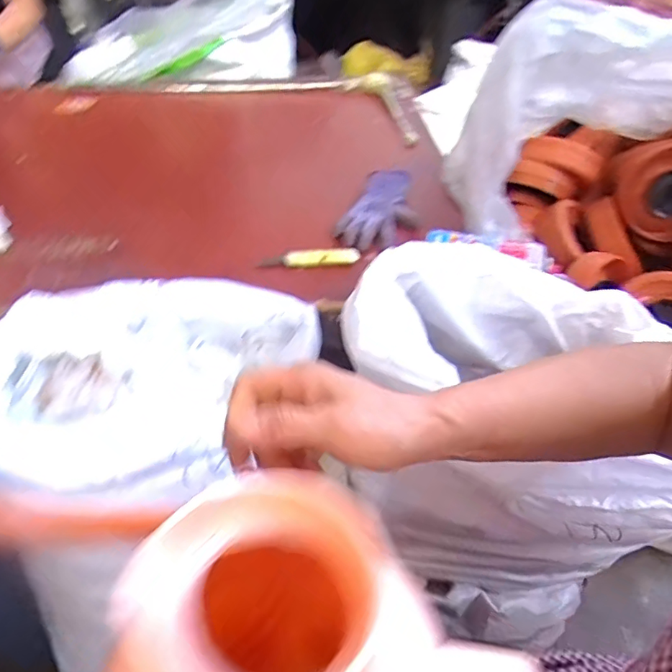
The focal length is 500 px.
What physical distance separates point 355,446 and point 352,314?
246 mm

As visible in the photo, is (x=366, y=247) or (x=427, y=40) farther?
(x=427, y=40)

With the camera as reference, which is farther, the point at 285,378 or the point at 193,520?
the point at 285,378

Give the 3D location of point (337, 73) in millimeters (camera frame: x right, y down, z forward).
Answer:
(7, -992, 1878)

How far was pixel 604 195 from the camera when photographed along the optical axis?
795mm

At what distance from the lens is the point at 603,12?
58.9 cm

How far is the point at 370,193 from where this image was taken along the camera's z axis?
0.823 m

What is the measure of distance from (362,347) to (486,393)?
19.6 centimetres

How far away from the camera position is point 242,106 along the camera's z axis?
1.306m

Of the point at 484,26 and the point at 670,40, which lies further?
the point at 484,26

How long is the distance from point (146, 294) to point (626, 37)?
2.182 ft

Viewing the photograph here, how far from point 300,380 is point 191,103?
50.44 inches

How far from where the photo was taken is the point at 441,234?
0.679 metres

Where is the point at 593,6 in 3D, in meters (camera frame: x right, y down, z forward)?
(0.309, -0.396, 0.597)

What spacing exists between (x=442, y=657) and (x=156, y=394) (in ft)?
1.576

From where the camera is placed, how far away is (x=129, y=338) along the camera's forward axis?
1.988 feet

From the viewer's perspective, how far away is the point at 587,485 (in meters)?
0.456

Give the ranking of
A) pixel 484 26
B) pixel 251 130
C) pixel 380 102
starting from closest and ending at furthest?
pixel 380 102
pixel 251 130
pixel 484 26

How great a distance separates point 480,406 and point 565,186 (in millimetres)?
655

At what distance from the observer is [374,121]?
1062 millimetres

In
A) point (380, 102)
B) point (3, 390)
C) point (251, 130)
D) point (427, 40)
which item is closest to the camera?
point (3, 390)

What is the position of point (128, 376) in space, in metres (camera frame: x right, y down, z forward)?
(-0.242, 0.047, 0.578)

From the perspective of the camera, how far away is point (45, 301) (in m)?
0.590
